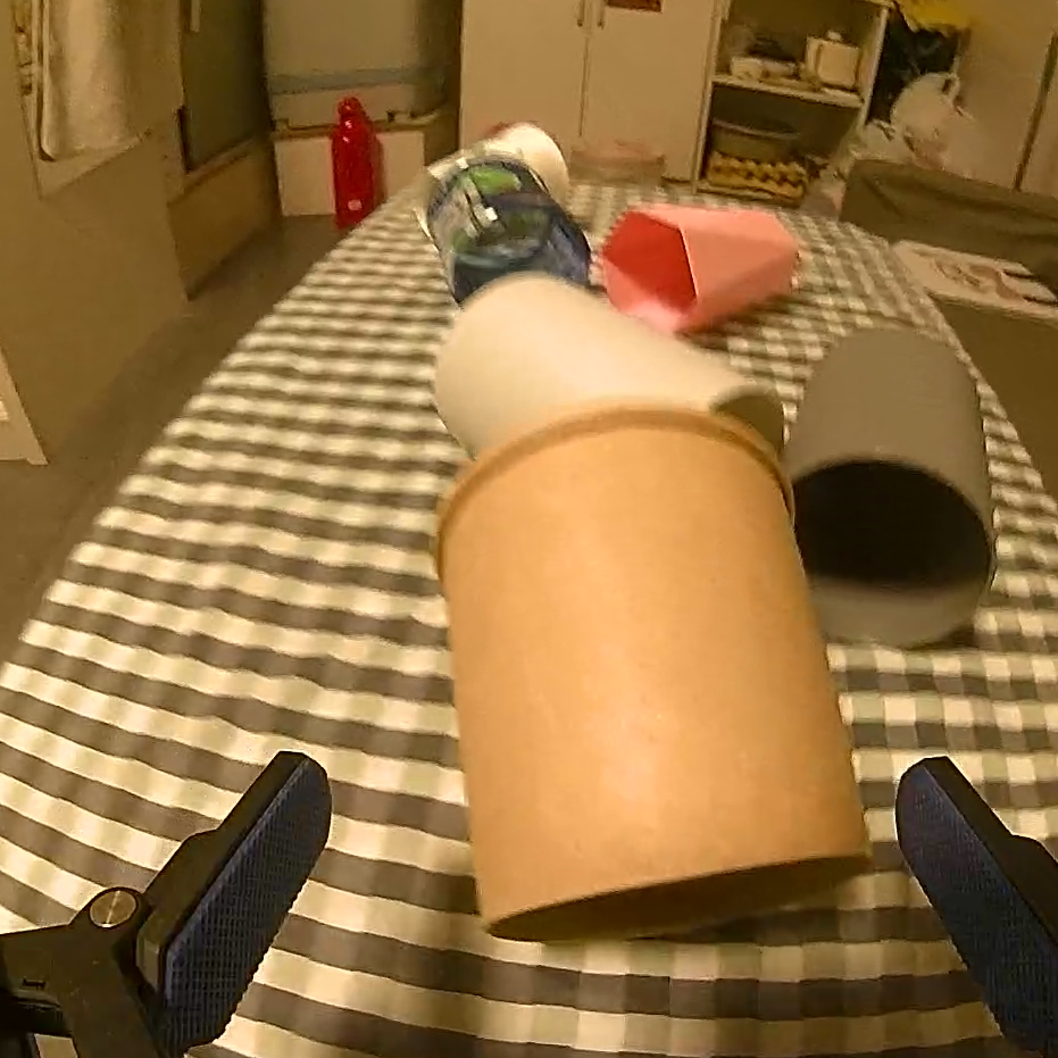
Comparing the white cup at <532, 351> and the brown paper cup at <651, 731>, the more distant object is the white cup.
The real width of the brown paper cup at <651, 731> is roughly 67mm.
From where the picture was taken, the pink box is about 322mm away.
